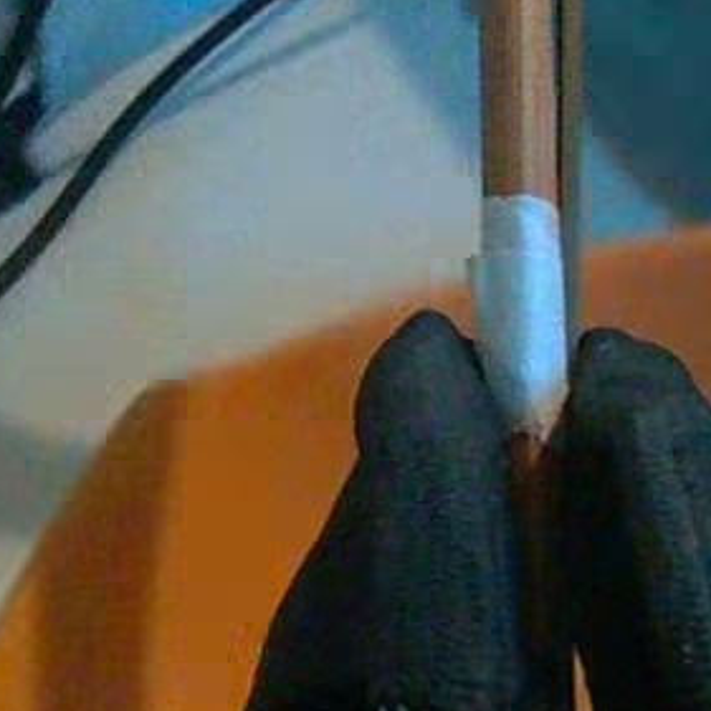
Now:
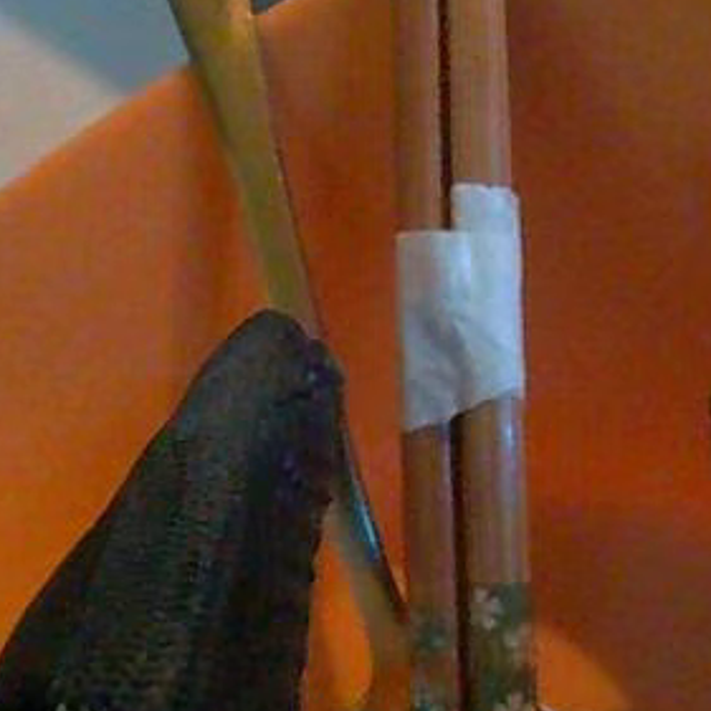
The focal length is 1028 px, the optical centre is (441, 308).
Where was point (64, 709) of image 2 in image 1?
on the gripper
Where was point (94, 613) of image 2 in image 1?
on the gripper
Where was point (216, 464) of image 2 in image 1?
on the gripper
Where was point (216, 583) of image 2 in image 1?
on the gripper
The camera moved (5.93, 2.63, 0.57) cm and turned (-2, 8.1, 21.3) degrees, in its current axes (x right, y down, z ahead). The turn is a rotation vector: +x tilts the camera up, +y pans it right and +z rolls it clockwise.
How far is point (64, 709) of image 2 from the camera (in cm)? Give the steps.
In image 1: it moves with the camera, so can't triangulate
Estimated depth ≈ 6.1 cm
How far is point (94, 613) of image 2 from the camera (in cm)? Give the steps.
In image 1: it moves with the camera, so can't triangulate
Estimated depth ≈ 6.6 cm
